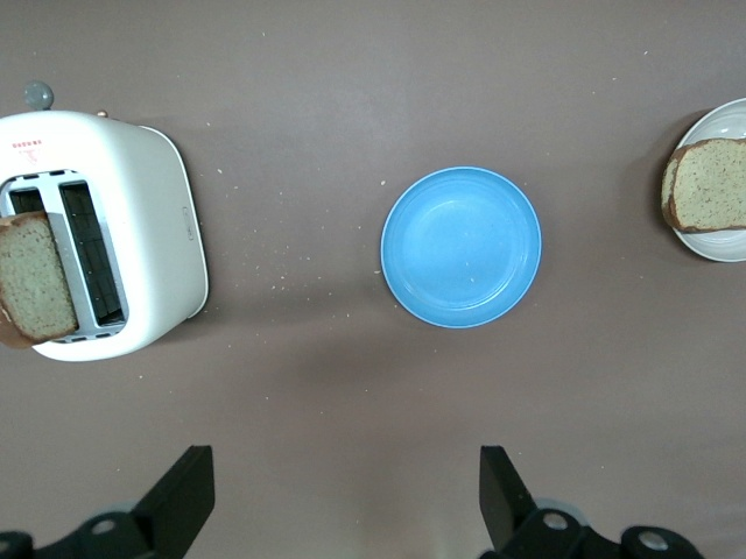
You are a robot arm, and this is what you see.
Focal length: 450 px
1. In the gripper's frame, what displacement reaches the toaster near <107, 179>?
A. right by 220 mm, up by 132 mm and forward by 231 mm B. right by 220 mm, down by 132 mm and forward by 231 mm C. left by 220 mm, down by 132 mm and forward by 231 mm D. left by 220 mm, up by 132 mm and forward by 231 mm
D
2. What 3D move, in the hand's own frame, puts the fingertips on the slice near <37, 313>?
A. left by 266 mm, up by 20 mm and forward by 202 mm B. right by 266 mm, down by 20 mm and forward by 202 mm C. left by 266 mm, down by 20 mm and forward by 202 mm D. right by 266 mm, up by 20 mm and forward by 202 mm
A
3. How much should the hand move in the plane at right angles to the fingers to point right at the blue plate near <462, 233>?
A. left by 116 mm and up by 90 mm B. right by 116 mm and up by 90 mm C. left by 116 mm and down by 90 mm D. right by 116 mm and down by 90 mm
B
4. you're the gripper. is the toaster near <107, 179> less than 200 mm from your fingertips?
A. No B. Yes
A
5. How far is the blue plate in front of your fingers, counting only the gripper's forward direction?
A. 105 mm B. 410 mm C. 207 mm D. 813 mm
B
